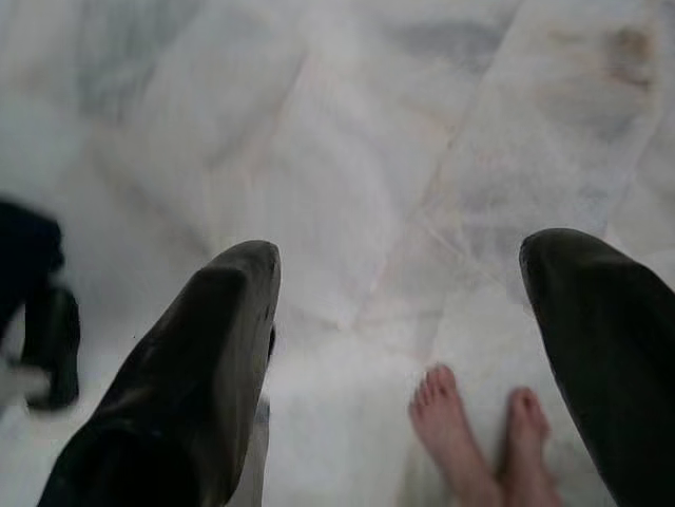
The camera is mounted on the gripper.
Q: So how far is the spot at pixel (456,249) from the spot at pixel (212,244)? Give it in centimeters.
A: approx. 40.9 cm
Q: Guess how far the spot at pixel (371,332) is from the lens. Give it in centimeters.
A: approx. 70.2 cm
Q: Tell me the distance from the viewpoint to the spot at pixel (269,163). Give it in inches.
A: approx. 27.1 in
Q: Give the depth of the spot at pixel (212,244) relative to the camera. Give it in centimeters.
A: approx. 68.1 cm
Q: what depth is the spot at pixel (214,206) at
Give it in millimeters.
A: approx. 680 mm
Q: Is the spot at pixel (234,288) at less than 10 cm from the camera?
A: yes
